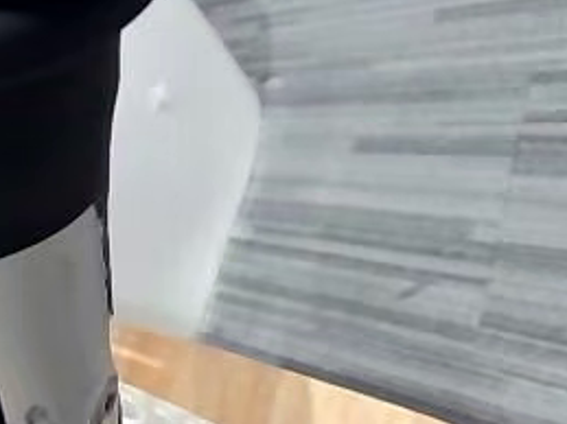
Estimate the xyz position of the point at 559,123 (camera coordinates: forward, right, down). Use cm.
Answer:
(68.2, 27.1, -9.1)

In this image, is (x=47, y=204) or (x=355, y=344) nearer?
(x=47, y=204)

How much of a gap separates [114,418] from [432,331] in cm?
60.2

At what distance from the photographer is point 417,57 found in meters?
0.785

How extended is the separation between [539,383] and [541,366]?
0.014m

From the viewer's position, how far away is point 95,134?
63 millimetres

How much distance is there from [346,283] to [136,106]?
0.363 meters

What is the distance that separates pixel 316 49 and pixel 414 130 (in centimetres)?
19.3

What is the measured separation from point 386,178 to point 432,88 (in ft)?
0.386

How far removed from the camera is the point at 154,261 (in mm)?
846

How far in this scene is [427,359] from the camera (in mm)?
664

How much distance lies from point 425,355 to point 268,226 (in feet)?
0.769

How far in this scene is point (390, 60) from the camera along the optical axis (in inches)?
31.65

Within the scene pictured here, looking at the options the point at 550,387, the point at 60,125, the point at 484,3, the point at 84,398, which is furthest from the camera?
the point at 484,3

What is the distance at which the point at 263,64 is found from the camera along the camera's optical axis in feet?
2.952

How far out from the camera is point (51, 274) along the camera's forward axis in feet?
0.223

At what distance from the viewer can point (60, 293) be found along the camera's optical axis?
71 mm

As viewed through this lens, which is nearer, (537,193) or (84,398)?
(84,398)

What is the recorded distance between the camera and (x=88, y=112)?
6.1 centimetres

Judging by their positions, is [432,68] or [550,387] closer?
[550,387]

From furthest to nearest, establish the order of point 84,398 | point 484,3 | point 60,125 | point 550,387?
point 484,3, point 550,387, point 84,398, point 60,125

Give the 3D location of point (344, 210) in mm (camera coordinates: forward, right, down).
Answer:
(762, 68, -4)

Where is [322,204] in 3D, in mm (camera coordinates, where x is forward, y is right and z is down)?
(779, 45, -11)
